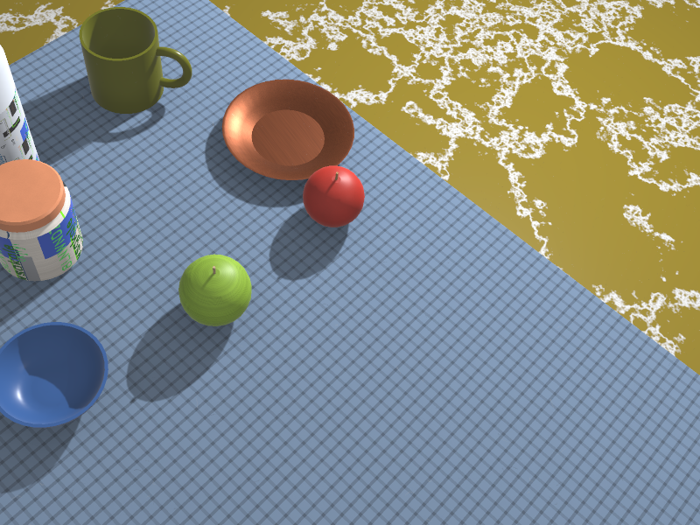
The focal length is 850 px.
Can you tell how far point (24, 99) is from the camera? (in centimeters) Digits only. -> 94.4
Tell me the distance between the bowl at (51, 374) and the jar at (37, 221). (in centimeters) Digits only. -> 14.0
Which is further off, the jar at (37, 221) or the plate at (288, 129)? -> plate
what is distance of point (153, 252) to the camera
(in centimeters) Digits only. -> 85.7
If I'm looking through this camera, how far away is the mug at (130, 74)? (in centimeters) Digits only. -> 90.1
Is point (259, 197) more in the foreground than point (69, 213)? (yes/no) -> no
Depth reading at the bowl at (51, 374)? (in centimeters) Digits only. -> 77.2
